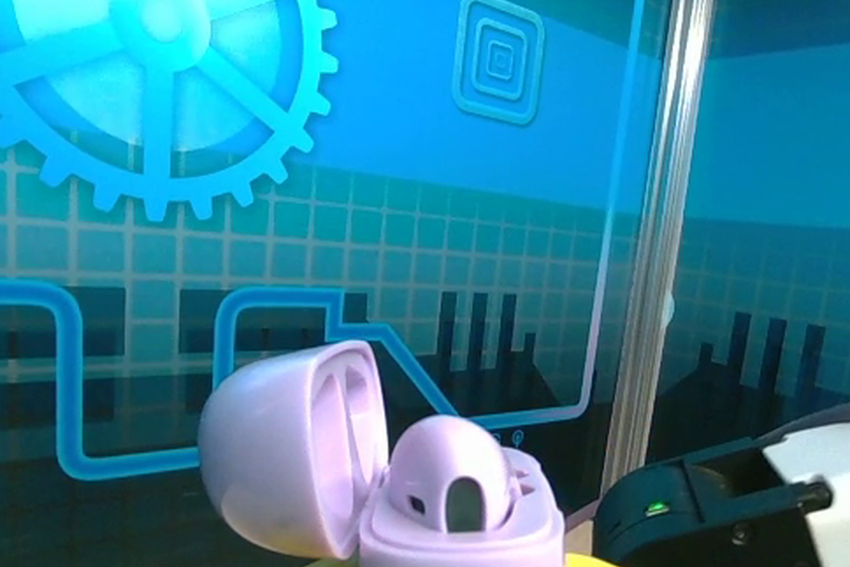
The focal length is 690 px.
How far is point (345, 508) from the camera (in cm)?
7.2
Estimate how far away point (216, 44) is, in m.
0.527
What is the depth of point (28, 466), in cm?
49.7
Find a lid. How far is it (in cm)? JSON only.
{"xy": [292, 439], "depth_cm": 6.6}
